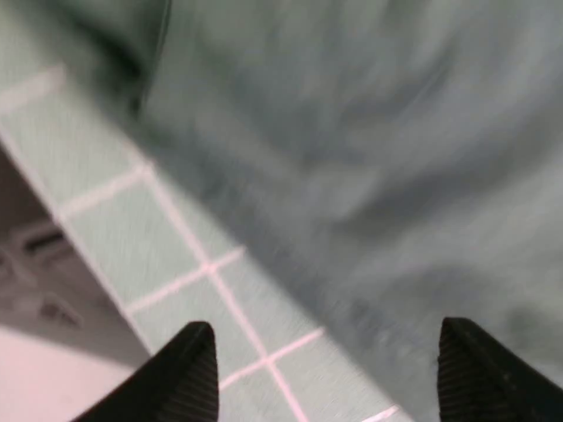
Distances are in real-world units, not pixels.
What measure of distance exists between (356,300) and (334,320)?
0.042ft

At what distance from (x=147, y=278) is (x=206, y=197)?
0.042 meters

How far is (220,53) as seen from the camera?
8.42 inches

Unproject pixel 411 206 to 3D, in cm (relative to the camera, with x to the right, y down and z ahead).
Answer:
(5.5, -0.2, 22.3)

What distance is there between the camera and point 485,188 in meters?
0.223

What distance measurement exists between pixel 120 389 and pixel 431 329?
0.174m

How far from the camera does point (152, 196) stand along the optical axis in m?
0.219

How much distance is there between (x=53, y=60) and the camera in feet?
0.697

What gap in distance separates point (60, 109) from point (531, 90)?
19.0 cm

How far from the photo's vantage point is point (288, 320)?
22.7 centimetres

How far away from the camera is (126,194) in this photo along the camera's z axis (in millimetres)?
218

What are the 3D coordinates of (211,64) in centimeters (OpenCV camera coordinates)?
(-2.8, -5.8, 21.4)

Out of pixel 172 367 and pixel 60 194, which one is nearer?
pixel 172 367

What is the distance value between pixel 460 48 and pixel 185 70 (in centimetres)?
11.2

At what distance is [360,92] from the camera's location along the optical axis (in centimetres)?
21.7

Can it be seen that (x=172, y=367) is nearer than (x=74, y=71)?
Yes

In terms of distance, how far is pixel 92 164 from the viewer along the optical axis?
217mm

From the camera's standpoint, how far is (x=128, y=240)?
0.221 metres

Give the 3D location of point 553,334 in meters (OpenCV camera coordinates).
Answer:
(0.122, 0.056, 0.232)

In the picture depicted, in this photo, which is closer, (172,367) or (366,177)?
(172,367)

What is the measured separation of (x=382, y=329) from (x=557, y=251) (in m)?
0.084
